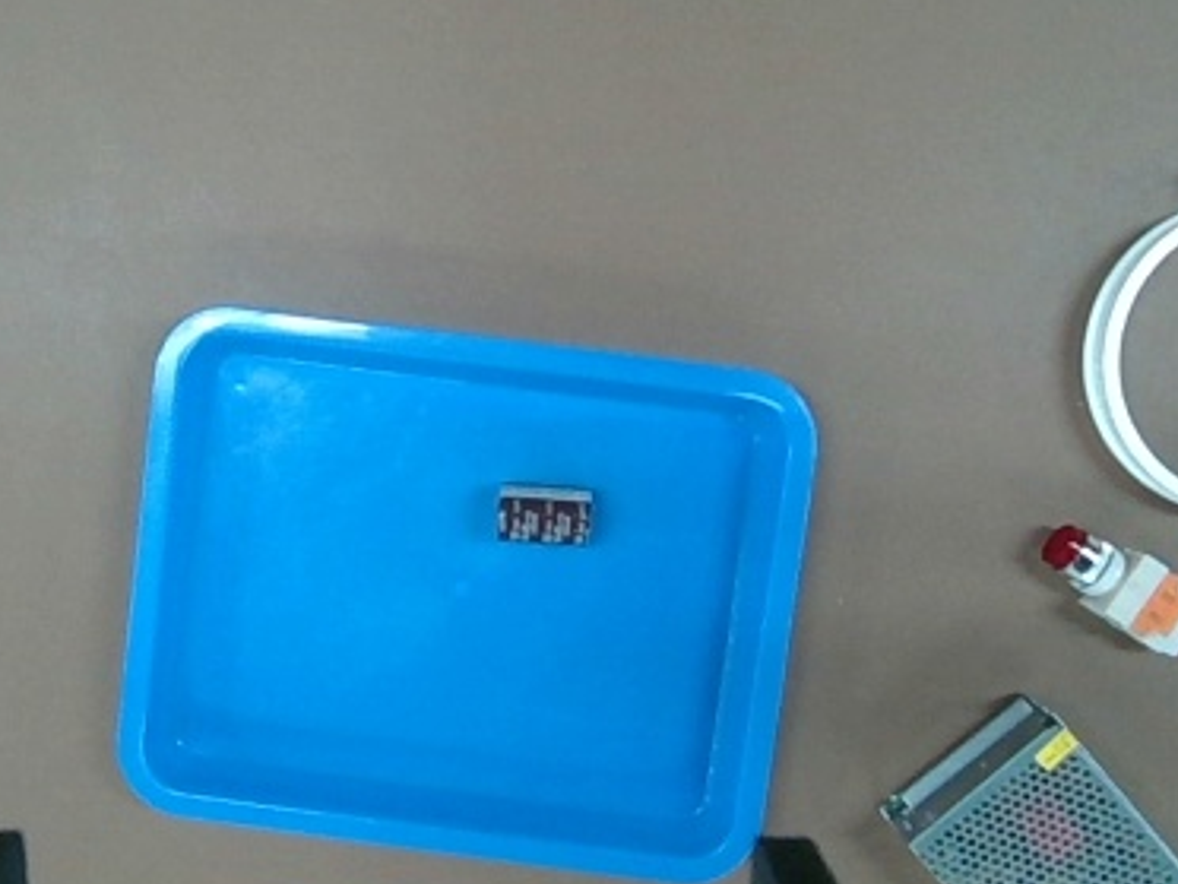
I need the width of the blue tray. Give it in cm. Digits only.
33

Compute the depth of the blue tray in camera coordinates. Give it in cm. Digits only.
66

